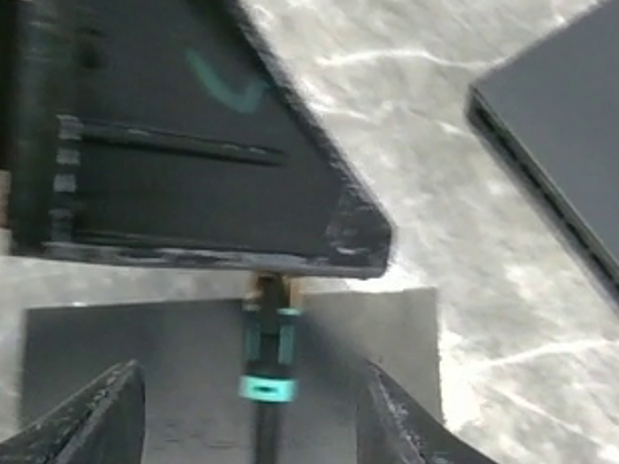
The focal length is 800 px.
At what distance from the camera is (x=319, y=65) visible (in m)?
0.352

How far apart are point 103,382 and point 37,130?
4.5 cm

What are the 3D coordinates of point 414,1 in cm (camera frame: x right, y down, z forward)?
(4.6, -10.1, 35.7)

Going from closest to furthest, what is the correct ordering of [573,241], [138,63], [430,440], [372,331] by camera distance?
1. [430,440]
2. [138,63]
3. [372,331]
4. [573,241]

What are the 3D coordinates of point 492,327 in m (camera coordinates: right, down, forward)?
(0.071, 0.037, 0.308)

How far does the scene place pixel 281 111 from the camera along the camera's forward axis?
169 millimetres

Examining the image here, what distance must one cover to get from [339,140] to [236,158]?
0.179m

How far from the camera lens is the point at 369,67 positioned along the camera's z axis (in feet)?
1.145

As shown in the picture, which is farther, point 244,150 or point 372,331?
point 372,331

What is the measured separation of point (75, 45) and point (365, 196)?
0.072 m

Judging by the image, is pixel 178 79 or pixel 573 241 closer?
pixel 178 79

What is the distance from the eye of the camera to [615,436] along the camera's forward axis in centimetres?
29.0

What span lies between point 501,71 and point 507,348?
0.349 ft

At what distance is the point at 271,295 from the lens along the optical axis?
0.600 feet

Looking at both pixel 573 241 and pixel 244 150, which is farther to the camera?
pixel 573 241

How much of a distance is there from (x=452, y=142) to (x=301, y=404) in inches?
5.02

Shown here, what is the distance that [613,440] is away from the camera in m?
0.290

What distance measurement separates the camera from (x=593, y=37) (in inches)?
12.39

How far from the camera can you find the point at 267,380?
185 mm

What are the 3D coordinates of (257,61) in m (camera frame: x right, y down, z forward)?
(-0.011, -0.035, 0.164)

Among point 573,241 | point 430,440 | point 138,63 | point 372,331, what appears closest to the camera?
point 430,440

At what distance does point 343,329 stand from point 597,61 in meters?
0.142

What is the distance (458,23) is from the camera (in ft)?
1.153
